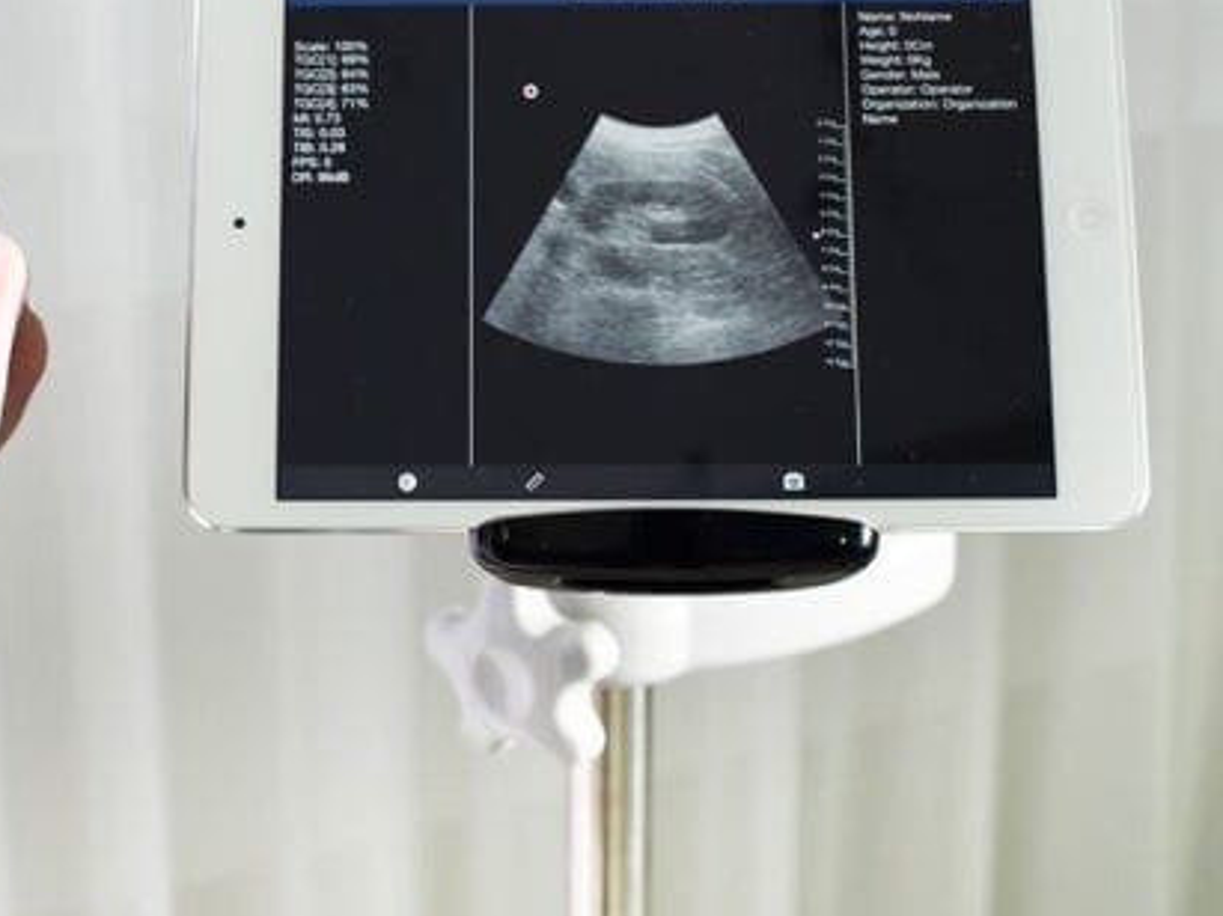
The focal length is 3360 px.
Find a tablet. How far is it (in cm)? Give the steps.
Pixel: (668, 227)
Endpoints: (194, 227), (1132, 227)
Span in the image = 1132 − 194 = 938 px
Real span ≈ 19.7 cm
Distance = focal length × real span ÷ span in the image = 3360 × 19.7 ÷ 938 = 70.6 cm
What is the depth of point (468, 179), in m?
0.705
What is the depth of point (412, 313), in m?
0.705
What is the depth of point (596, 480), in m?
0.702
